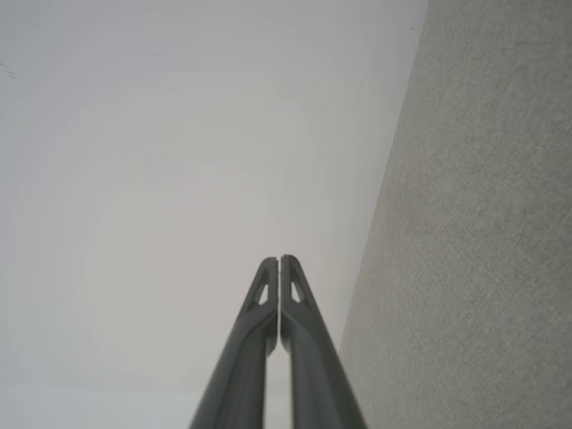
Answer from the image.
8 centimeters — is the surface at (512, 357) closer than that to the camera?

no

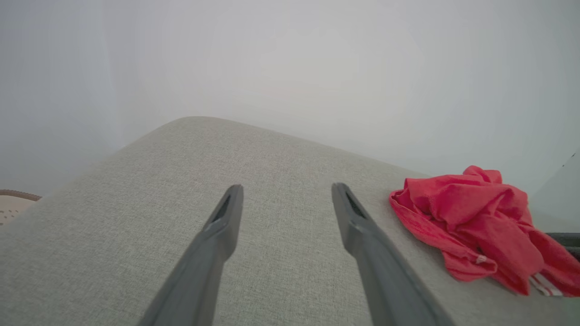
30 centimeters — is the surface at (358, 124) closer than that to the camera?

no

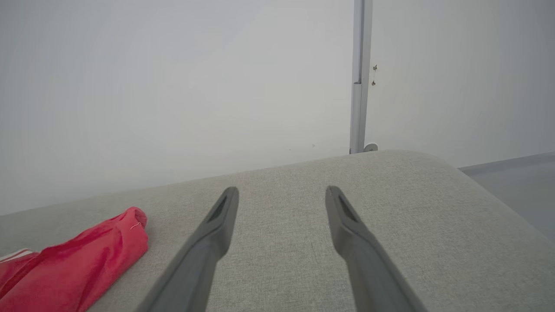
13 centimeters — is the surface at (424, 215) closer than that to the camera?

no

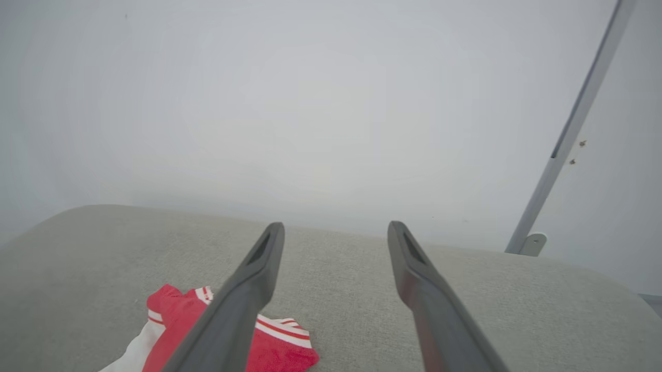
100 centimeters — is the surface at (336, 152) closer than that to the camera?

yes

